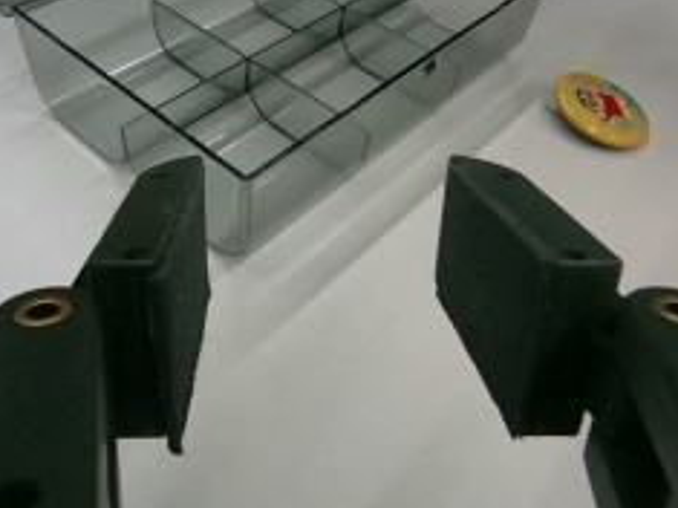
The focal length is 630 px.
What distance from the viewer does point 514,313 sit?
0.086 metres

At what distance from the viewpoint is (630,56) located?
0.321 metres

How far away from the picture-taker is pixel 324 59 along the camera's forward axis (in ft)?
0.912

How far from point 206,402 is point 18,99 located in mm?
161

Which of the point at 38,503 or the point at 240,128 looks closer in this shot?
the point at 38,503

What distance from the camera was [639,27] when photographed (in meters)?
0.341

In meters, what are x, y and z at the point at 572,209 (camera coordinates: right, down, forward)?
(0.088, -0.017, 0.247)

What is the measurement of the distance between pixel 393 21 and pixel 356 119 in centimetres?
12.5

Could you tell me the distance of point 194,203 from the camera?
10.0 centimetres

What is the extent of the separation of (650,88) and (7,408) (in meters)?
0.318

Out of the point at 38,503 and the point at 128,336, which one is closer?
the point at 38,503

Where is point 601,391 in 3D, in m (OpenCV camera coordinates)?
(0.031, 0.017, 0.079)

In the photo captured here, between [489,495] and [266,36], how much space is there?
0.222 metres

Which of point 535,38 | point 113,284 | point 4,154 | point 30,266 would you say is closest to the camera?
point 113,284

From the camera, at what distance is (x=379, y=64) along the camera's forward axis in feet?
0.941

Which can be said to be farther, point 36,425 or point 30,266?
point 30,266

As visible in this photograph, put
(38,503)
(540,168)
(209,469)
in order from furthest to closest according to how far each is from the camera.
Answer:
(540,168) → (209,469) → (38,503)

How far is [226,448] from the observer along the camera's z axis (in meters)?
0.171

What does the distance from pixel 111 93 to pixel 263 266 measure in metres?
0.076

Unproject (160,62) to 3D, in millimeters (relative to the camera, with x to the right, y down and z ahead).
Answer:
(-81, -86, 272)

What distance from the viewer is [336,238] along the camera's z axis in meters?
0.224

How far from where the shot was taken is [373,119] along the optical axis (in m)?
0.218

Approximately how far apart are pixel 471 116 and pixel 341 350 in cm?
13.3
